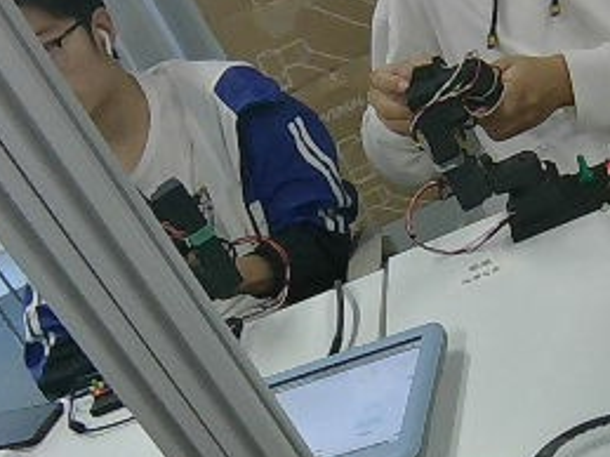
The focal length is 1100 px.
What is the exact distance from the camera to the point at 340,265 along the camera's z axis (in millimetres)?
1486

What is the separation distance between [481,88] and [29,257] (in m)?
0.795

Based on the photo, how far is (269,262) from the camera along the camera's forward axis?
4.656 feet

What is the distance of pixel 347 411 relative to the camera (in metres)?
1.025

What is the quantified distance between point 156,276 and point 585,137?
3.163 feet

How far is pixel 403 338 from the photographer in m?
1.077

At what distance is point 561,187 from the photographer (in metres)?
1.198

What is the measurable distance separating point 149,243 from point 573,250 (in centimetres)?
69.6

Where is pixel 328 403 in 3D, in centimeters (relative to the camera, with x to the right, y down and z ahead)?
(2.2, 16.9, 105.2)

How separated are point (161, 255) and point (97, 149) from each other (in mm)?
57

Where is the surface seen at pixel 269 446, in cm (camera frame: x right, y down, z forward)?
(-1.9, 11.4, 57.3)

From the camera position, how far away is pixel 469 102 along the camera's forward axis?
1233 millimetres

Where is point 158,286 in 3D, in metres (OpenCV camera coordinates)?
(-0.069, 0.028, 0.532)

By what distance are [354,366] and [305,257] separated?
41.3cm

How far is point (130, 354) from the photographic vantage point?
54.8cm

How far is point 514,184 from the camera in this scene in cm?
120.0

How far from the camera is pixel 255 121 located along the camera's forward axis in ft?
5.312
